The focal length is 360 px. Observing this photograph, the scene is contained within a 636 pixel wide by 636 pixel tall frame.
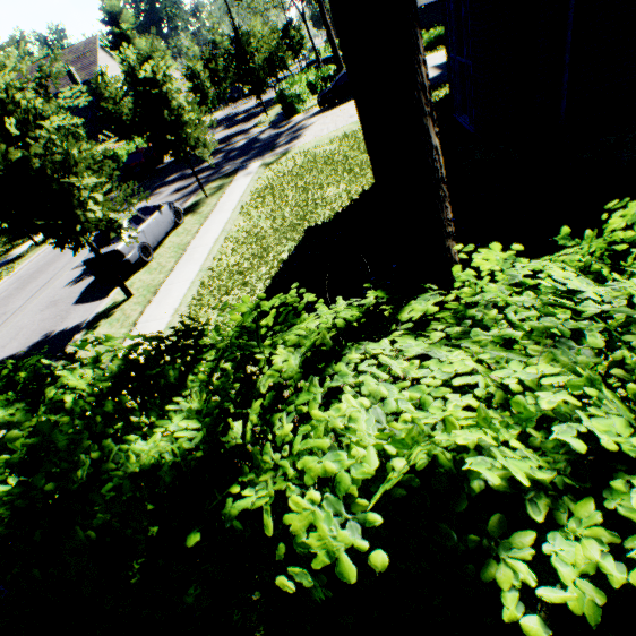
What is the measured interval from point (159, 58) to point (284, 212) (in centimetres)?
775

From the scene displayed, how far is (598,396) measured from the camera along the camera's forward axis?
1740 millimetres

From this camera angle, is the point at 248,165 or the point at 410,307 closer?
the point at 410,307

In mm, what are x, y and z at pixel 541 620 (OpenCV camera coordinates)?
(854, 1155, 1441)

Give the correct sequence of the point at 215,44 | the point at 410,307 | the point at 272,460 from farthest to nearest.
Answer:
the point at 215,44
the point at 410,307
the point at 272,460

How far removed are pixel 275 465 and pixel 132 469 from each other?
1156 millimetres

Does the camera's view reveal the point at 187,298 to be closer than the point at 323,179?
Yes

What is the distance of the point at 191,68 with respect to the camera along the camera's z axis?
41867 mm

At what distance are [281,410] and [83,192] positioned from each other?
8.86 meters

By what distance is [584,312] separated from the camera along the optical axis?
87.7 inches

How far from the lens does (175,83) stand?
45.3ft

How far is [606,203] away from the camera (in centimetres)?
657

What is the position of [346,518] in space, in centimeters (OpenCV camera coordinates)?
(13, 93, 173)

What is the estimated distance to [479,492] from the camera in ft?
5.94

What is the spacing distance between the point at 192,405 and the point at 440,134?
12563mm

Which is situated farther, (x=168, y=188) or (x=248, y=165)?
(x=168, y=188)

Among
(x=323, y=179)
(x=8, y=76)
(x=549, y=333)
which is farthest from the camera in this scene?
(x=323, y=179)

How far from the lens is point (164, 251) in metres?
13.6

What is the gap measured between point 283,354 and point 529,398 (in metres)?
1.76

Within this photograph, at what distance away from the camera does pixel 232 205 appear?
15.3 meters

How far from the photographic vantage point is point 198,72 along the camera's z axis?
42.6 metres

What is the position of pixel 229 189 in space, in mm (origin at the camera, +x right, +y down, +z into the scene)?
(-4345, -6272, 17369)

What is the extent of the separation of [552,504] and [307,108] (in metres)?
32.9
